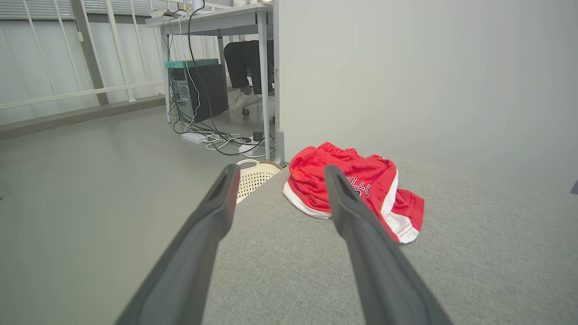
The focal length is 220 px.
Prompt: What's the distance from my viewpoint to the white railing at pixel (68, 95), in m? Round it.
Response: 1.90

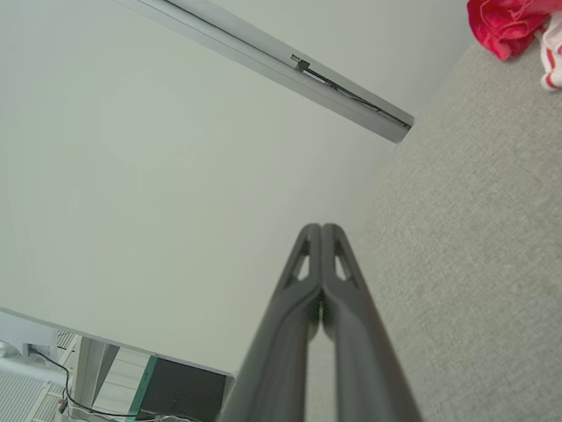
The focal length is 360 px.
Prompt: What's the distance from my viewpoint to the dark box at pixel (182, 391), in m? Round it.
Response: 2.14

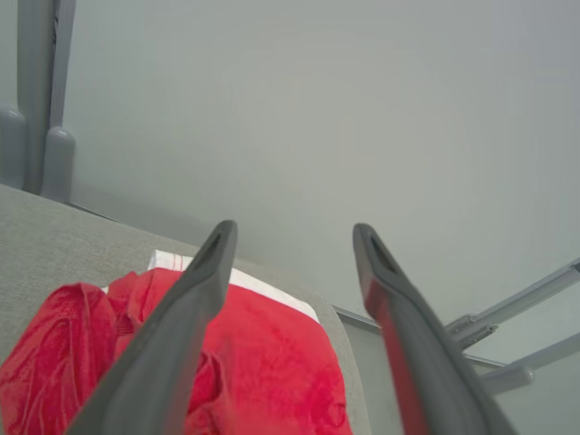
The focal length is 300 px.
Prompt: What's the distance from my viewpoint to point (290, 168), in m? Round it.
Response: 0.50

